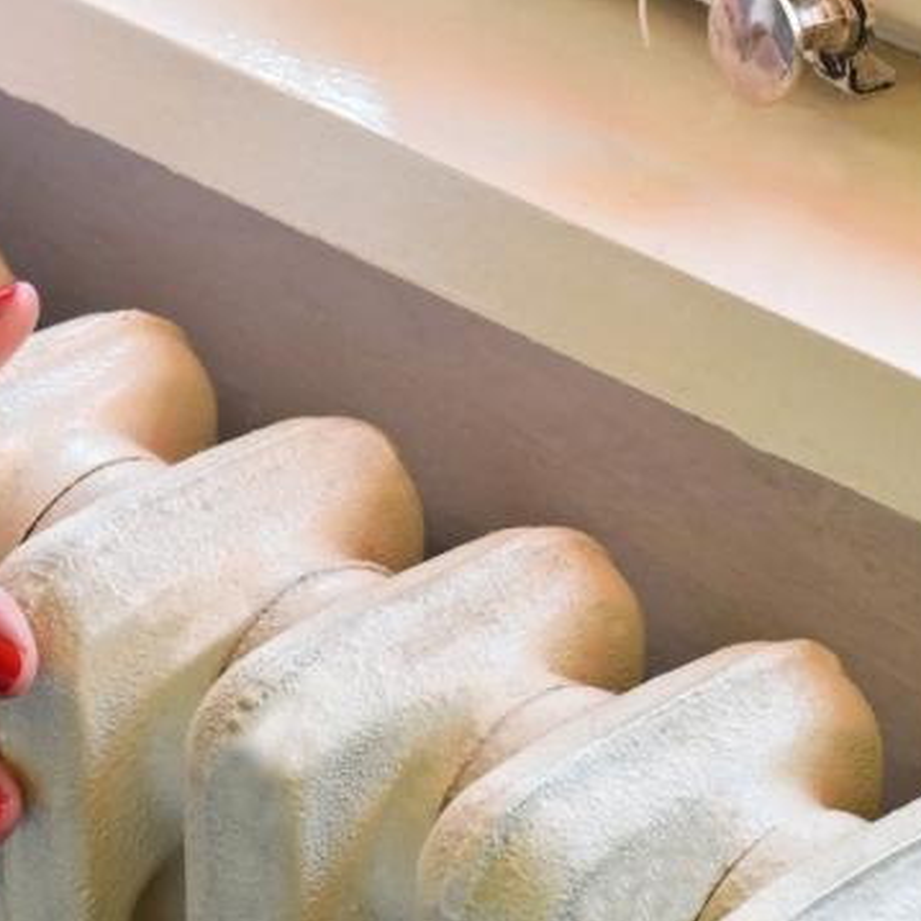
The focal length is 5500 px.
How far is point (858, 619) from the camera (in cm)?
143.5
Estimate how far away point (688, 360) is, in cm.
137.7
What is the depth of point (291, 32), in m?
1.52
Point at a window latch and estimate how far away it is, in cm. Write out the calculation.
Pixel: (794, 37)
Endpoints: (709, 24), (896, 70)
Span in the image = √((896 - 709)² + (70 - 24)²) = 193 px
Actual span ≈ 5.1 cm
Depth = focal length · actual span / span in the image = 5500 · 5.1 / 193 = 145.3 cm
